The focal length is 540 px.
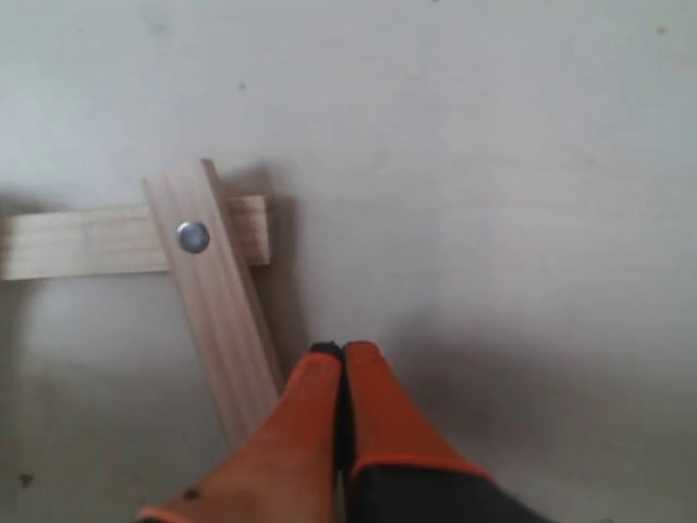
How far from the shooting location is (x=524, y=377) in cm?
13.3

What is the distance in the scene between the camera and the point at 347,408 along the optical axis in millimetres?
101

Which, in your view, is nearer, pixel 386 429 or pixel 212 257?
pixel 386 429

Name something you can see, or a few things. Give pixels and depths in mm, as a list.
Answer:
- dotted stick (218, 305): 130 mm

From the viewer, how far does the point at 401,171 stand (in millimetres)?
137

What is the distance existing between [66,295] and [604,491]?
0.497ft

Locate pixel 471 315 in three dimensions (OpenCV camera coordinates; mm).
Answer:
(31, 19, 135)

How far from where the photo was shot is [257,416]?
131 millimetres

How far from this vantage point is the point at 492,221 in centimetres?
13.3

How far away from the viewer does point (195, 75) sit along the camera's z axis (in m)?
0.148

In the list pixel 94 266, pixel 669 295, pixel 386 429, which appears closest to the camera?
pixel 386 429

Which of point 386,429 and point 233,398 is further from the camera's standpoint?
point 233,398

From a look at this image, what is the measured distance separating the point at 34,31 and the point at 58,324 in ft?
0.282

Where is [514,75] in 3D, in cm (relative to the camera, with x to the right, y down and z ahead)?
(4.1, -4.0, 13.2)

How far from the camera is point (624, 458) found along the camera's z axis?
129 mm

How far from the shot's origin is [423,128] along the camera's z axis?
0.447 feet
